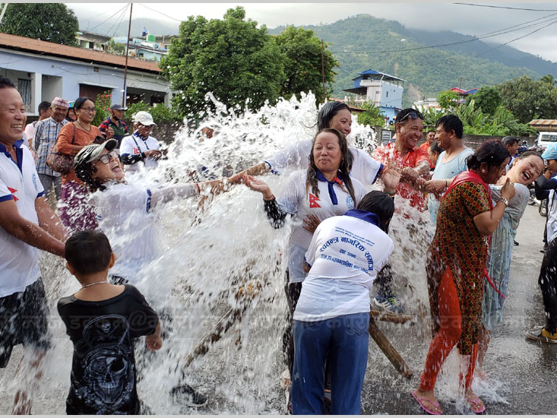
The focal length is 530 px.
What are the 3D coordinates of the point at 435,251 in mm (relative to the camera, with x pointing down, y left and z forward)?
(313, -1145, 3781)

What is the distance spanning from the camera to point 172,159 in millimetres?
5410

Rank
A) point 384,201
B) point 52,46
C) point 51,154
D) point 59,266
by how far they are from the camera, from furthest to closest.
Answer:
1. point 52,46
2. point 51,154
3. point 59,266
4. point 384,201

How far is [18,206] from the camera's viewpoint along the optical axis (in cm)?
304

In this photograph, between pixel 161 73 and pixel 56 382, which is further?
pixel 161 73

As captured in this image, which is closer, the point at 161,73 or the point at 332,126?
the point at 332,126

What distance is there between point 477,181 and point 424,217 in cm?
178

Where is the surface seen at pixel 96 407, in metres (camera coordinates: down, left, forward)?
(0.99, 0.90, 2.67)

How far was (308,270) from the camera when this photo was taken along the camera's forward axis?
3.47 m

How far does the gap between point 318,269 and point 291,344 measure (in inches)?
35.9

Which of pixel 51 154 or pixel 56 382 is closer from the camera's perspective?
pixel 56 382

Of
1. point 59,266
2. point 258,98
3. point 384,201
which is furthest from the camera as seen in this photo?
point 258,98

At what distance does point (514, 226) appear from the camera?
4500mm

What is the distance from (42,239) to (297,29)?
4443 cm

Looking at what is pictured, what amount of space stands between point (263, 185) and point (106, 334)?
138cm

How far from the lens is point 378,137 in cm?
2581

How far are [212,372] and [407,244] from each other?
2.19 metres

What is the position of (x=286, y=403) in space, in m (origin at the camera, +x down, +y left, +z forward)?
(1.34, -0.06, 3.63)

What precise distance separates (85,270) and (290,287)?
1.47 meters

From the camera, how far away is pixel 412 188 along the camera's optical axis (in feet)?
16.0

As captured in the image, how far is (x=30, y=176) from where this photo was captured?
10.6 feet

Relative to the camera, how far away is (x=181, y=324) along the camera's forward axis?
171 inches

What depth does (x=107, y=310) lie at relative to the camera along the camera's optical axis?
269cm
